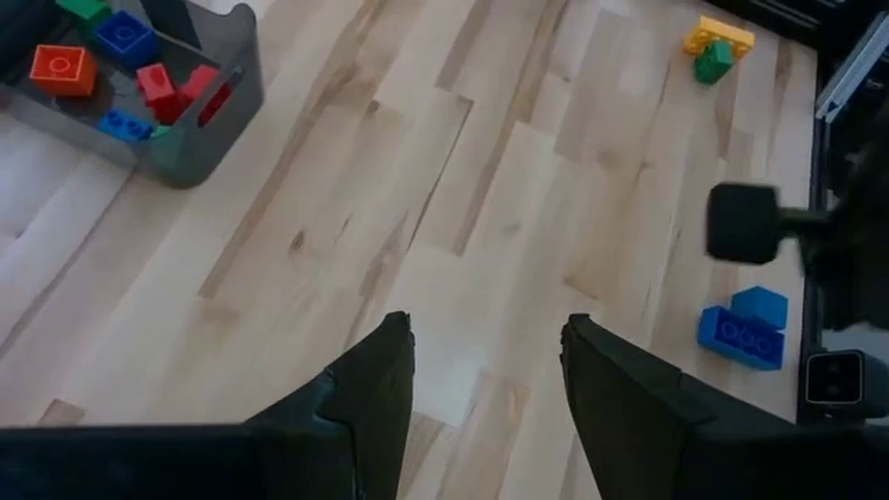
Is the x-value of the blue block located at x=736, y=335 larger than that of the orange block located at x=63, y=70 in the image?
yes
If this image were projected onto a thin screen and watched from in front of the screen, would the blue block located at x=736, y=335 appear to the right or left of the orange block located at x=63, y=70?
right
